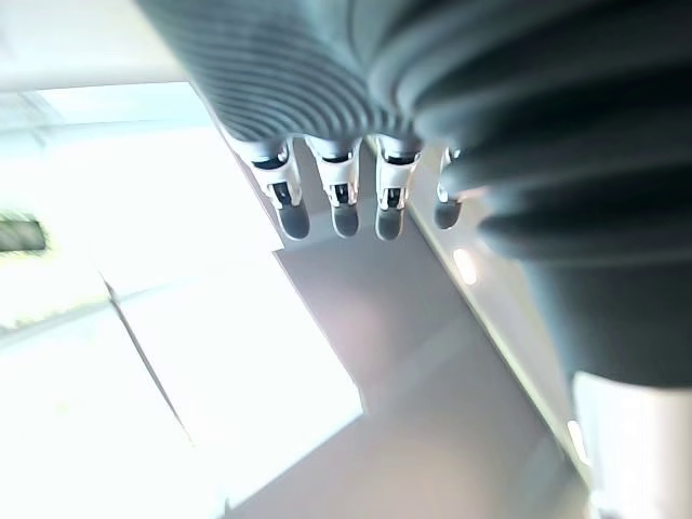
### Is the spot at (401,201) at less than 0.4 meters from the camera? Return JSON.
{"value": true}

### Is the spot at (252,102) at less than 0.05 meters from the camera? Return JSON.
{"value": false}

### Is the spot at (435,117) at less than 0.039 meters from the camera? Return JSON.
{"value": false}

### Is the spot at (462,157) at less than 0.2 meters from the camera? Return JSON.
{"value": true}

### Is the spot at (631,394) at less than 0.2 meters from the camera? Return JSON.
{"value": true}

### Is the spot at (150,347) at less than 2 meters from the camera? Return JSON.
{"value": true}

